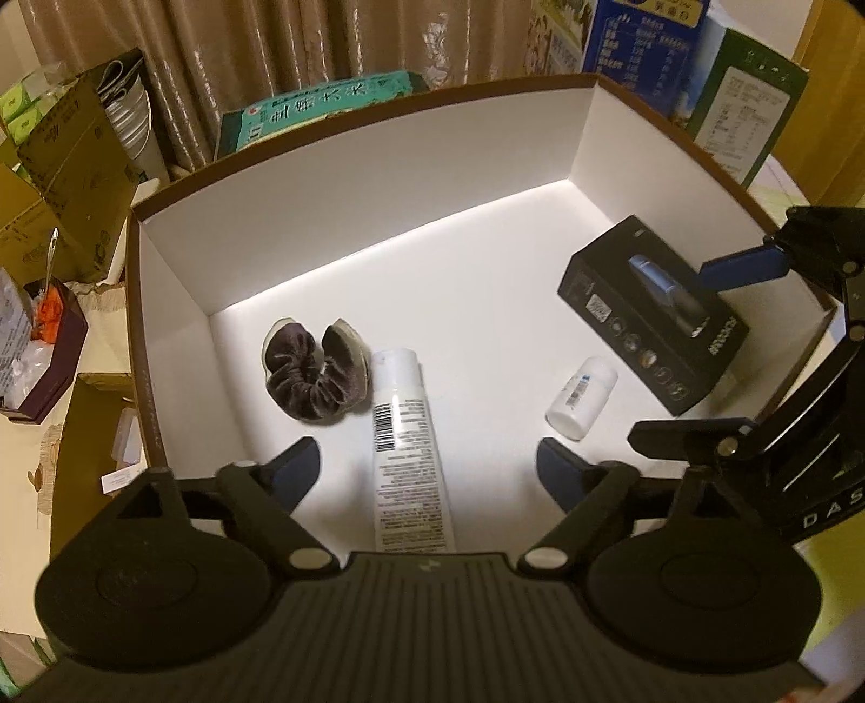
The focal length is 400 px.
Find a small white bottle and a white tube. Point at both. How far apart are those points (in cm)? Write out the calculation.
Small white bottle: pixel (581, 397), depth ≈ 21.8 cm
White tube: pixel (406, 449), depth ≈ 20.3 cm
Offset in the image plane ≈ 10.2 cm
Depth offset = 21.8 - 20.3 = 1.5 cm
Straight-line distance = √(offset in the image plane² + depth offset²) = √(10.2² + 1.5²) = 10.3 cm
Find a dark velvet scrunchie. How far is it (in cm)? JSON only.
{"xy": [313, 372], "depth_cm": 21.3}
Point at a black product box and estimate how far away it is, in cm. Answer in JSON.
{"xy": [654, 313], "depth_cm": 21.8}
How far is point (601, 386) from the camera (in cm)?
22.2
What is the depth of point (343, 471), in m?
0.22
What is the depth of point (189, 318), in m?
0.21
